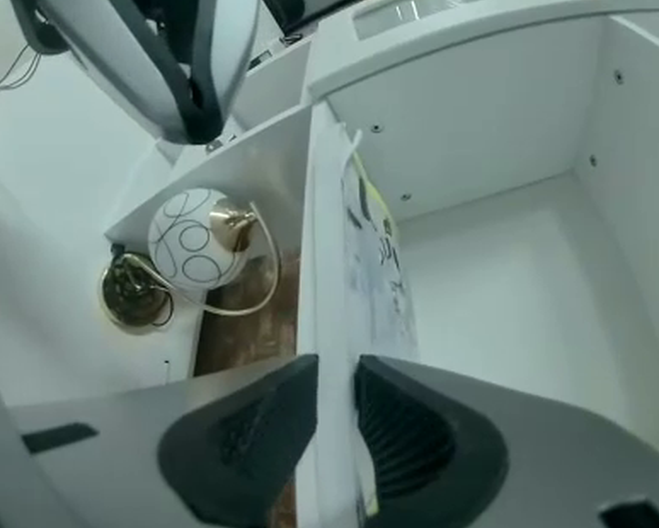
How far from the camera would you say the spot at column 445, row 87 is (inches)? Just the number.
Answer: 8.1
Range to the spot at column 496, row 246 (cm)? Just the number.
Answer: 31.9
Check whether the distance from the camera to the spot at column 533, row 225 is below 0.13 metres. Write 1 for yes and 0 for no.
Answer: 0
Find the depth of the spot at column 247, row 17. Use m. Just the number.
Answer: 0.073
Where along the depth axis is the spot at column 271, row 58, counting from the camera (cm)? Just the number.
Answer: 40.3
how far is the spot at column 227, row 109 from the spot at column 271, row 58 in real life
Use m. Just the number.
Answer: 0.481
